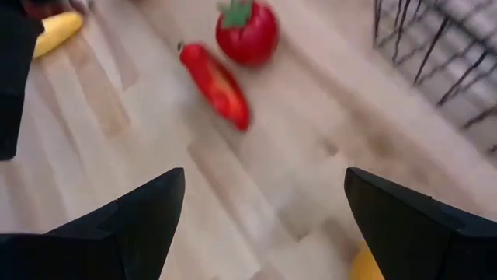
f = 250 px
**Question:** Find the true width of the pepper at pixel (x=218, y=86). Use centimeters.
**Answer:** Around 3.9 centimeters, I'd say.

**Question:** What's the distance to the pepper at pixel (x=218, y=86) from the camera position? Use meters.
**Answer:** I'd say 0.272 meters.

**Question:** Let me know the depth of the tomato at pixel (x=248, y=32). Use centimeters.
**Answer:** Depth: 24.8 centimeters.

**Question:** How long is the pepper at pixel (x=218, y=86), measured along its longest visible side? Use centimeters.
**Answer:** It measures roughly 12.3 centimeters.

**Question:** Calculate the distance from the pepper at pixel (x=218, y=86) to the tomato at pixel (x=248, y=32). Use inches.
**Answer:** ~2.5 inches

